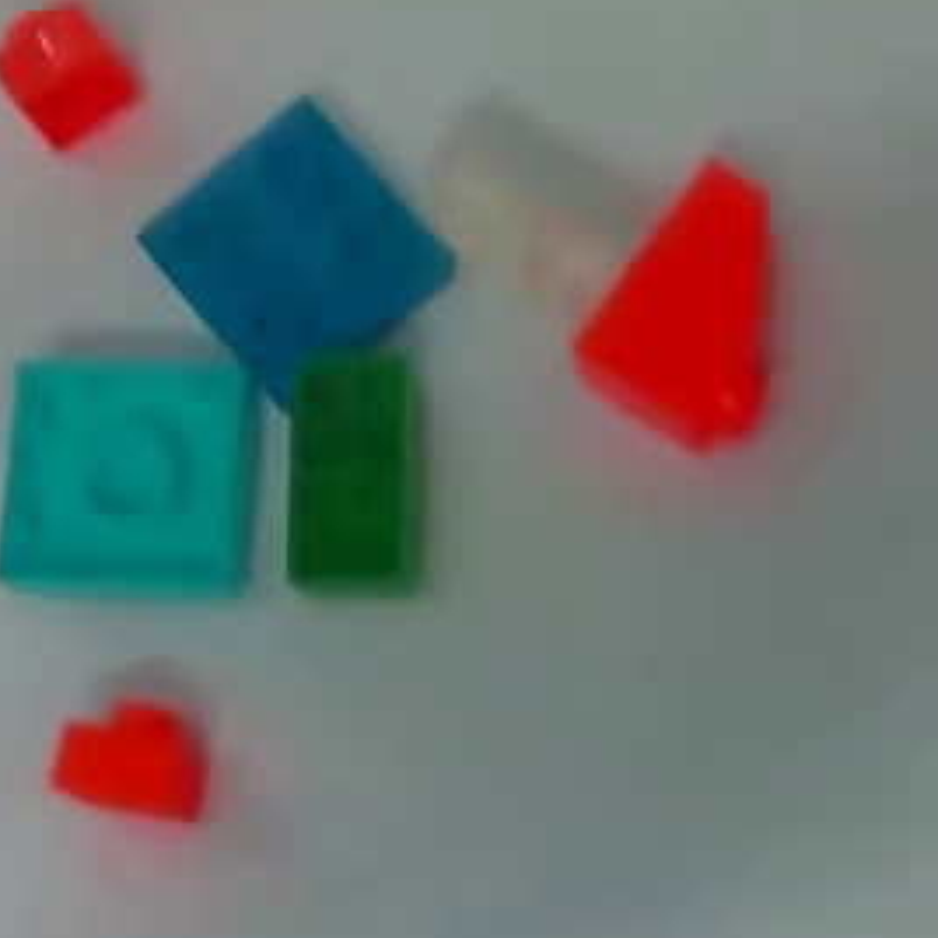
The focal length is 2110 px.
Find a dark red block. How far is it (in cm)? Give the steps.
Pixel: (673, 337)
Edge pixels: (638, 417), (769, 239)
Apparent span = √((769 − 638)² + (417 − 239)²) = 221 px
Real span ≈ 2.9 cm
Depth = focal length × real span ÷ apparent span = 2110 × 2.9 ÷ 221 = 27.7 cm
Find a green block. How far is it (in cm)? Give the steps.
Pixel: (355, 442)
Edge pixels: (355, 355), (355, 593)
Apparent span = 593 − 355 = 238 px
Real span ≈ 3.3 cm
Depth = focal length × real span ÷ apparent span = 2110 × 3.3 ÷ 238 = 29.3 cm
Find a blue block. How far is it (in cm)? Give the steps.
Pixel: (292, 250)
Edge pixels: (221, 162), (372, 341)
Apparent span = √((372 − 221)² + (341 − 162)²) = 234 px
Real span ≈ 3.4 cm
Depth = focal length × real span ÷ apparent span = 2110 × 3.4 ÷ 234 = 30.7 cm
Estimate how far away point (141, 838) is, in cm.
28.5
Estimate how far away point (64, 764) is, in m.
0.276
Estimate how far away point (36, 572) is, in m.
0.285
